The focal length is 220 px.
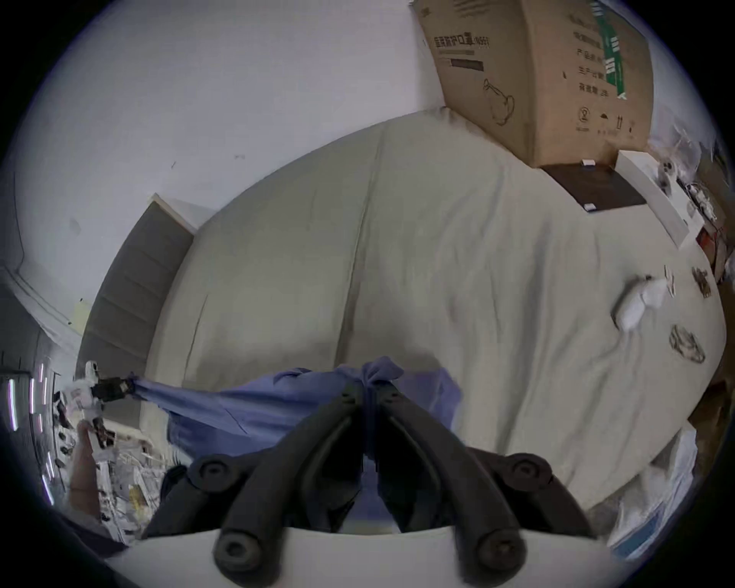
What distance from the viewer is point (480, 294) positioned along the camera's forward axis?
26.3 centimetres

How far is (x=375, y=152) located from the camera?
562 mm

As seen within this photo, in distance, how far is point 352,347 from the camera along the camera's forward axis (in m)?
0.30

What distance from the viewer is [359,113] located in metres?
0.69

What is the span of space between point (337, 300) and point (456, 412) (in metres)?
0.24

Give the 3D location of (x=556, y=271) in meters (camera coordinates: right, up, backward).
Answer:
(0.266, 0.032, -0.230)

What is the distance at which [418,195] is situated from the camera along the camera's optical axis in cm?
39.6

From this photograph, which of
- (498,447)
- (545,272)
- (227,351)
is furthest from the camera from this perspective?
(227,351)

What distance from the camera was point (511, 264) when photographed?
0.26 m

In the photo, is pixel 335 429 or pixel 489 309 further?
pixel 489 309

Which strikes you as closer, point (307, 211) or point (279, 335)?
point (279, 335)

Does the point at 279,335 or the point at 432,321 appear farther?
the point at 279,335

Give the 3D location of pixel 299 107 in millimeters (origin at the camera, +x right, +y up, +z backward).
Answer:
(-270, 747, -631)

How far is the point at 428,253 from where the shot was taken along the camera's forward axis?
32.4 centimetres

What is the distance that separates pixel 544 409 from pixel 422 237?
0.995 ft

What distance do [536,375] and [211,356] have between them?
606mm

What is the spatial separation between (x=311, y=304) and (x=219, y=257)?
516mm

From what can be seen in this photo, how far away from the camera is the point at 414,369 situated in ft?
0.83

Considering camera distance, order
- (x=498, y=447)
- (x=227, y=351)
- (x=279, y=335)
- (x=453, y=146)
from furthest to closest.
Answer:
(x=453, y=146)
(x=227, y=351)
(x=279, y=335)
(x=498, y=447)

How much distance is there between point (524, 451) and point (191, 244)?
1.54 meters

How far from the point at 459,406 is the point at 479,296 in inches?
5.56

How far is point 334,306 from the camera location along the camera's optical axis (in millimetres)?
343

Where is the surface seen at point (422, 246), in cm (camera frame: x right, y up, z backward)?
(8.8, 7.6, -33.4)
